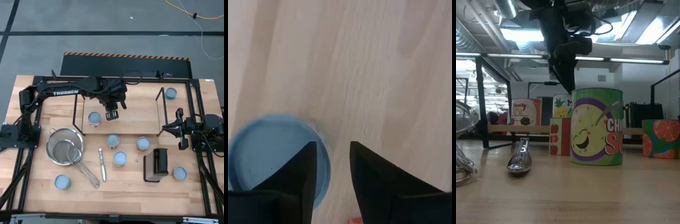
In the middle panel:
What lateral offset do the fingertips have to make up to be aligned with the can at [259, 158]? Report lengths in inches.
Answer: left: 1.9
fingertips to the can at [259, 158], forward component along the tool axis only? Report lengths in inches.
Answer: 0.9
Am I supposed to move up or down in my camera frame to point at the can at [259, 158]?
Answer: down
